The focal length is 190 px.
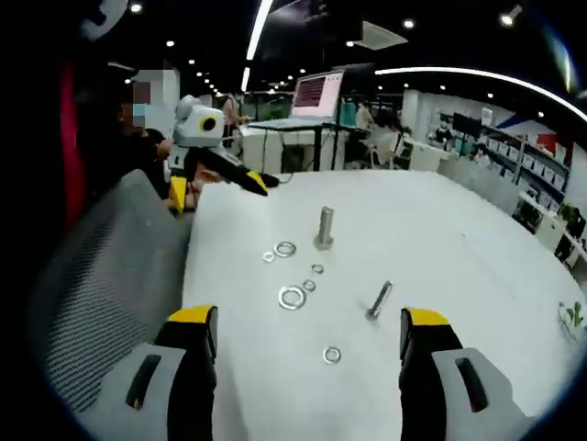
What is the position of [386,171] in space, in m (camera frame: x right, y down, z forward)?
(0.299, -0.185, 0.608)

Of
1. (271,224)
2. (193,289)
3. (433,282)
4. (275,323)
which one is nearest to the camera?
(275,323)

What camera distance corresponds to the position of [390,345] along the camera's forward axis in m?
0.175

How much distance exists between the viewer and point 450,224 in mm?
384

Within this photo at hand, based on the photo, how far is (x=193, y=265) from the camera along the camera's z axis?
249mm

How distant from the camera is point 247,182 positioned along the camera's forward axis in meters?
0.275

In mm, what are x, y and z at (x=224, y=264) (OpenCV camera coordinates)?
(-107, 55, 259)

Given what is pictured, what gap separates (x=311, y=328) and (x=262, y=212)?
233 millimetres

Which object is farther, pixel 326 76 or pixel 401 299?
pixel 326 76

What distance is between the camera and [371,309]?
0.209 meters

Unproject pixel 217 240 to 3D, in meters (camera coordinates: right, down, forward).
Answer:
(-0.133, 0.025, 0.295)

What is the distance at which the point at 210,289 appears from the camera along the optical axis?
22.3 centimetres

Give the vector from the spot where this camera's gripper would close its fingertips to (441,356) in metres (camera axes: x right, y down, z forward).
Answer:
(0.060, -0.002, -0.070)

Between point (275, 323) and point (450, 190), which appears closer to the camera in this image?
point (275, 323)

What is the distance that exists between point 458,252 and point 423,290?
0.552 feet

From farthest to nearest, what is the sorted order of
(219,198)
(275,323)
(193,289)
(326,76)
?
(326,76), (219,198), (193,289), (275,323)

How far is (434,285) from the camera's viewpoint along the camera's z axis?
0.243 metres

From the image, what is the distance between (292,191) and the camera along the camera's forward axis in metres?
0.433

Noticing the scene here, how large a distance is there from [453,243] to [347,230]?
25.4 cm

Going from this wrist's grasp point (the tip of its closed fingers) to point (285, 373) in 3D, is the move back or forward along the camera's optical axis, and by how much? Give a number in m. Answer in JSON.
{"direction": "forward", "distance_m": 0.027}

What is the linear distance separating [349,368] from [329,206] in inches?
11.91

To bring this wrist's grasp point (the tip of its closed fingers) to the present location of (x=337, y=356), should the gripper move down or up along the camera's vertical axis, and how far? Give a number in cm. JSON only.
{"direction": "down", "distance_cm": 7.7}

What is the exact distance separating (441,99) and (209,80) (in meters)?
4.523

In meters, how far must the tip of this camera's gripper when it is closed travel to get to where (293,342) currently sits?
0.085

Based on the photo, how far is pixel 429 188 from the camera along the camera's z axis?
54.2cm

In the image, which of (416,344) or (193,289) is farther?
(193,289)
